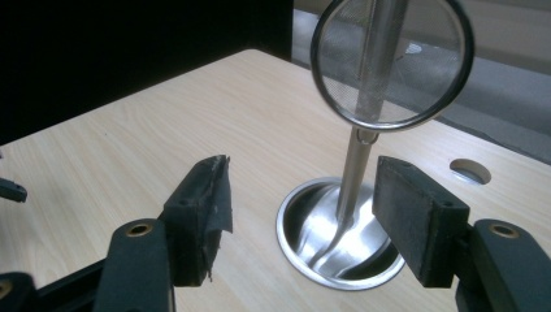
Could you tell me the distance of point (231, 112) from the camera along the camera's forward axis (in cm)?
48.5

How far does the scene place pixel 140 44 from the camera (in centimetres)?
72.4

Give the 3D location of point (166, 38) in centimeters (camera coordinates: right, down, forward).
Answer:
(-29.7, -32.8, 77.7)

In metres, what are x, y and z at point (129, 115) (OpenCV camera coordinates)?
(-0.253, -0.073, 0.491)

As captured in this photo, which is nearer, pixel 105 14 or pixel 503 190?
pixel 503 190

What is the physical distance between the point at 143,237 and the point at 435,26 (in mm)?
182

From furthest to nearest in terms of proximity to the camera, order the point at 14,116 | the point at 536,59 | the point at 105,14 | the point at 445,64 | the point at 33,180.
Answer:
the point at 536,59, the point at 105,14, the point at 14,116, the point at 33,180, the point at 445,64

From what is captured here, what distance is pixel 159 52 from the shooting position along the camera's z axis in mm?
773

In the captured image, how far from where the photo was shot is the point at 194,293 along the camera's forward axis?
0.271m

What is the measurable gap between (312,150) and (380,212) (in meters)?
0.312

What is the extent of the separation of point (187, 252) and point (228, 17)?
3.304 feet

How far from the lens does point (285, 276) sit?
11.03 inches

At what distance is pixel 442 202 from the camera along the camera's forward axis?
69 mm

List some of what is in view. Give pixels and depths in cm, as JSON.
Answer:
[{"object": "strainer", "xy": [390, 59], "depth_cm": 17.8}, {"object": "pole", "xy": [354, 176], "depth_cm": 25.4}]

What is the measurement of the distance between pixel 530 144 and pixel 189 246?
186.8 centimetres

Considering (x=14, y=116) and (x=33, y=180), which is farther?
(x=14, y=116)

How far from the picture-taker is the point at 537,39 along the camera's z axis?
120.9cm

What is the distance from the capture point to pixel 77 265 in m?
0.294
